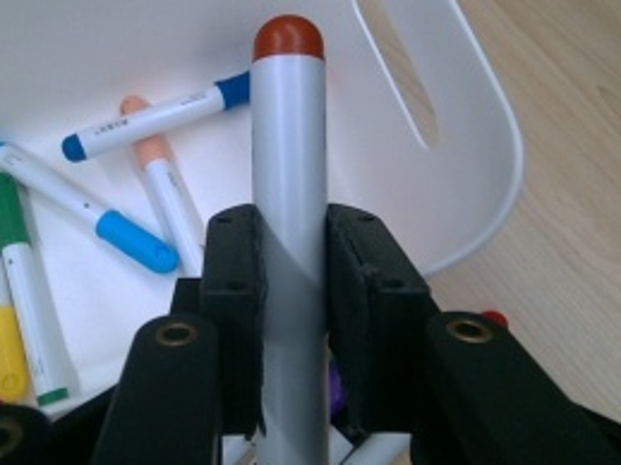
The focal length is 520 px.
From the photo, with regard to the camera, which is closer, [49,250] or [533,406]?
[533,406]

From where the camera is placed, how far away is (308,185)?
9.9cm

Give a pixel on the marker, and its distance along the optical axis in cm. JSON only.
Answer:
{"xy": [286, 125], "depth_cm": 9.6}

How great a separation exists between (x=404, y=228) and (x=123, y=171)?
16.0cm

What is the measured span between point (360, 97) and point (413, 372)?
0.19 meters

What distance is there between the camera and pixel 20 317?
24.8cm

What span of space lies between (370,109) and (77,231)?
16.9 centimetres

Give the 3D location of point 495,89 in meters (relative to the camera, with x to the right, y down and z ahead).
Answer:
(0.049, -0.039, 0.145)

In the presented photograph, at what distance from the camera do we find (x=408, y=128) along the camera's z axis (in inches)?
8.24

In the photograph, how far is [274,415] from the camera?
0.334ft

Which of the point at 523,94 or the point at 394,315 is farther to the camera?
the point at 523,94

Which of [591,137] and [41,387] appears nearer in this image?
[41,387]

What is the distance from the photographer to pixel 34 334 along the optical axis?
245mm

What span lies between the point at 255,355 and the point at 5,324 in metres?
0.22

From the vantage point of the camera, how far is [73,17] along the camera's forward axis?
0.769 ft

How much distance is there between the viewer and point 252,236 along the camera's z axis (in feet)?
0.30

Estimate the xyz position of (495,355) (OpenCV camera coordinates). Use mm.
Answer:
(23, 16, 70)

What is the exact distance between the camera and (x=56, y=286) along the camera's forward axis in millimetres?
267

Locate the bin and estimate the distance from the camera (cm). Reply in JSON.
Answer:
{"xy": [37, 5], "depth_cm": 22.0}
